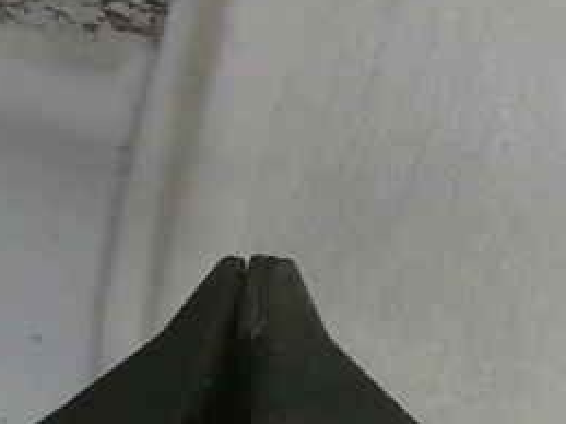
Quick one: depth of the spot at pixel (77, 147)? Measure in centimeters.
I'd estimate 17.4 centimeters.
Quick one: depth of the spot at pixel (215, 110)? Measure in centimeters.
I'd estimate 17.2 centimeters.
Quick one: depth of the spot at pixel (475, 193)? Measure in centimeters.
I'd estimate 18.6 centimeters.
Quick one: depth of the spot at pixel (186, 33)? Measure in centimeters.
I'd estimate 16.8 centimeters.
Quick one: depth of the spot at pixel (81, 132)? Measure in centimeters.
I'd estimate 17.3 centimeters.
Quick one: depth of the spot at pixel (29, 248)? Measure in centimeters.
I'd estimate 18.0 centimeters.
